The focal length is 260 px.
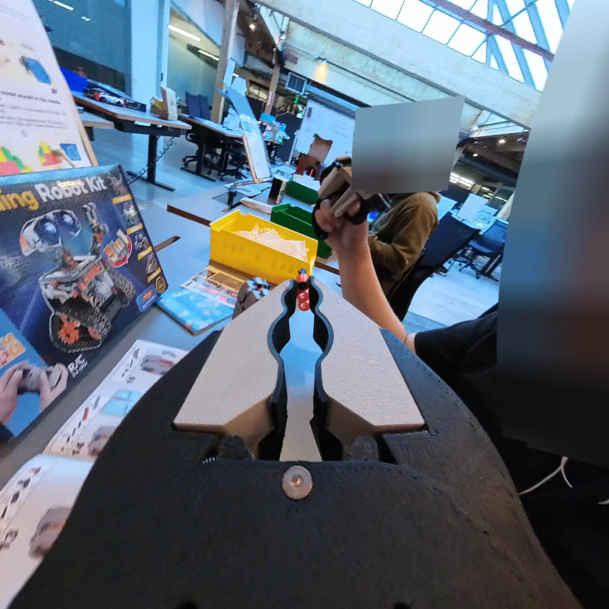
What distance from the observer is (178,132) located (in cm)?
279.9

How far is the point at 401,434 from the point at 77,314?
0.406 m

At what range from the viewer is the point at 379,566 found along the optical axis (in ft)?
0.132

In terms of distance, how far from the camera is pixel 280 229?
2.744 ft

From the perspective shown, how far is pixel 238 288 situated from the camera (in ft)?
2.116

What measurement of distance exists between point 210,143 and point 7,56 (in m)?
4.847

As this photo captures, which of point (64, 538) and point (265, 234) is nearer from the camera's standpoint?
point (64, 538)

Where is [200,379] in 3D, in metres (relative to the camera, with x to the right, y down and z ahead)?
(-0.031, 0.022, 0.077)

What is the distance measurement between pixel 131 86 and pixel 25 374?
685.4cm

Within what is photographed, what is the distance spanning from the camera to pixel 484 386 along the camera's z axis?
0.378m

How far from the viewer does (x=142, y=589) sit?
0.038 m

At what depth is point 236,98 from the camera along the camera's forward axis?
1315 millimetres

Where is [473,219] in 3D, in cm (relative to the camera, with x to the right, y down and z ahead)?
(256.2, -128.5, 386.8)

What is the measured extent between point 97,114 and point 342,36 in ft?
16.280

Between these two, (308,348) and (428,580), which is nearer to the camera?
(428,580)

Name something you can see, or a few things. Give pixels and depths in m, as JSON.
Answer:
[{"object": "blue robot kit box", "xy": [75, 263], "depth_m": 0.322}, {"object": "grey table", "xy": [184, 260], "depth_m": 0.669}]

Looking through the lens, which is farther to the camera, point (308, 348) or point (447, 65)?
point (447, 65)

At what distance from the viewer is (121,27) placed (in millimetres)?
4321
